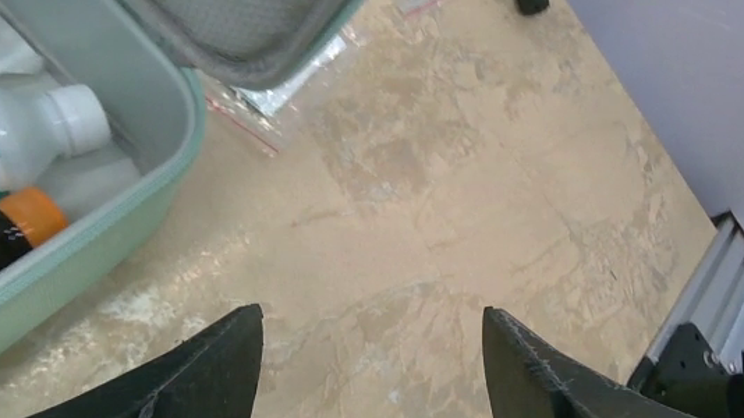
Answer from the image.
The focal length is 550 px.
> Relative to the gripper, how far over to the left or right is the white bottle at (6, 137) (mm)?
left 140
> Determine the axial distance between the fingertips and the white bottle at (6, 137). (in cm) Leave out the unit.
8.3
